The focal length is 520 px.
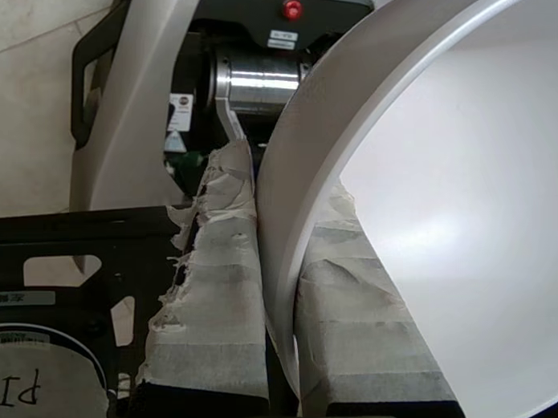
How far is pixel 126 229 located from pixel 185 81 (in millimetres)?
570

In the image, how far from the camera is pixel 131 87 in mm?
706

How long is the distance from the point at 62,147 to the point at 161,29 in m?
0.399

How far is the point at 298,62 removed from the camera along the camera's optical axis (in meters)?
0.833

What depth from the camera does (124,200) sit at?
2.602 feet

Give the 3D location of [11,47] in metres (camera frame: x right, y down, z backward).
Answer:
(-0.455, -0.275, -0.840)

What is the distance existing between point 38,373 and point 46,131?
2.741 ft

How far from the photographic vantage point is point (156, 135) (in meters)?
0.759

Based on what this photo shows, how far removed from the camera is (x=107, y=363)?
0.249 meters

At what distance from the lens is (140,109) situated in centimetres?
72.6

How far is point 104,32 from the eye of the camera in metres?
0.685

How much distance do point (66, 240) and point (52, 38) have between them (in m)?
0.751

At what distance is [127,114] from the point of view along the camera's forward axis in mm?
721

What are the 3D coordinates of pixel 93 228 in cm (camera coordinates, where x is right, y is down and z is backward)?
(-8.8, 0.9, -24.0)

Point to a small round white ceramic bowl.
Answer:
(519, 195)
